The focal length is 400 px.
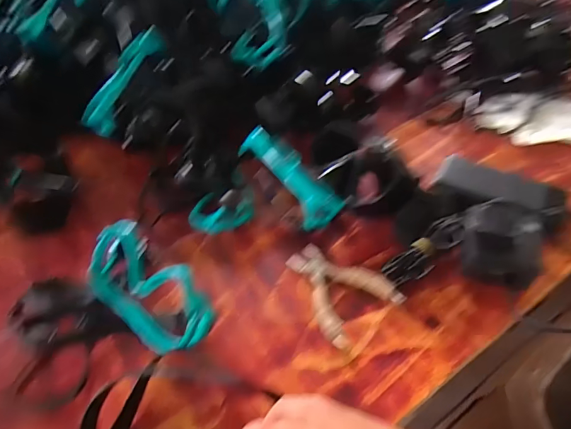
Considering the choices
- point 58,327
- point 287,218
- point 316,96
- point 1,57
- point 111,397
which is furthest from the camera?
point 1,57

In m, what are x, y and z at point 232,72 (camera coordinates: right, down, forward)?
(-0.086, -0.227, 0.648)

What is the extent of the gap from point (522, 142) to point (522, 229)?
8.85 inches

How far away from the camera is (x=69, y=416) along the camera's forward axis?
0.38 meters

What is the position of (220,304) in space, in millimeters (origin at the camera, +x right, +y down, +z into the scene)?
(-72, 100, 448)

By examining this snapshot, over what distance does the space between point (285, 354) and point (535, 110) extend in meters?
0.54

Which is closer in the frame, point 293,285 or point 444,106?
point 293,285

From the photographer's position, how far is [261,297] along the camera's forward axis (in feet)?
1.50

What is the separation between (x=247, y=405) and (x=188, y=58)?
1.665 feet

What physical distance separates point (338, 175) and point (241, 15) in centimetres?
40.2

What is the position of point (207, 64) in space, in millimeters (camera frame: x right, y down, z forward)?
(-124, -238, 640)

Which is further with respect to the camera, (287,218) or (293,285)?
(287,218)

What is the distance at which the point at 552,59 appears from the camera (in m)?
0.71

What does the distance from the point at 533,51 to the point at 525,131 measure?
0.20 metres

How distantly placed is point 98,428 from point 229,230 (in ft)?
0.85

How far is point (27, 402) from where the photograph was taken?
15.11 inches

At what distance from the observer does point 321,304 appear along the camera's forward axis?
435 millimetres

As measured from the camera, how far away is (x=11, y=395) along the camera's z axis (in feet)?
1.27

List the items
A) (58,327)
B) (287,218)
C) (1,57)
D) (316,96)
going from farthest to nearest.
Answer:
(1,57)
(316,96)
(287,218)
(58,327)

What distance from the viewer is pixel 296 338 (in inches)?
16.53

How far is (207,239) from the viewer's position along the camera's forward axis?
20.86 inches

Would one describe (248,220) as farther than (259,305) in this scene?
Yes

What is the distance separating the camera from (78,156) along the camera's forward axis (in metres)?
0.58
